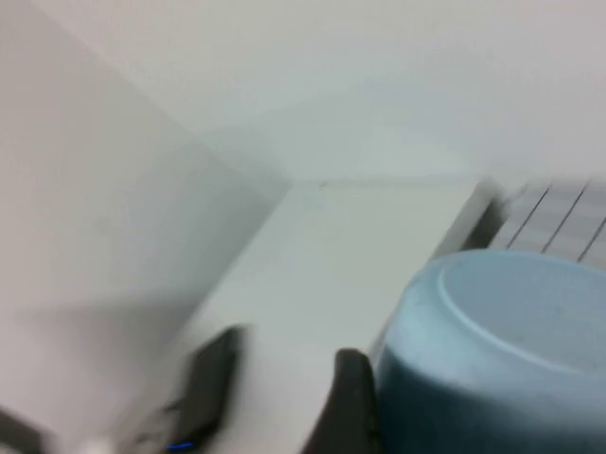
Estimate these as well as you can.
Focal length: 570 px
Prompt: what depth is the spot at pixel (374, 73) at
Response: The spot at pixel (374, 73) sits about 21.6 in away.

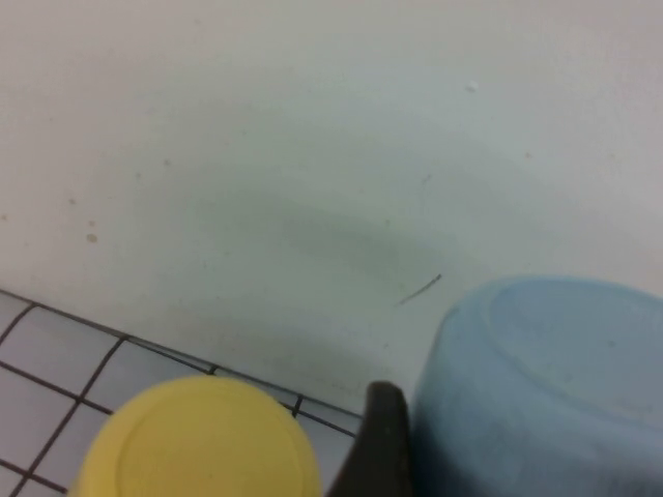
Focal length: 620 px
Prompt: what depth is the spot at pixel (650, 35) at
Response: The spot at pixel (650, 35) sits about 6.6 in away.

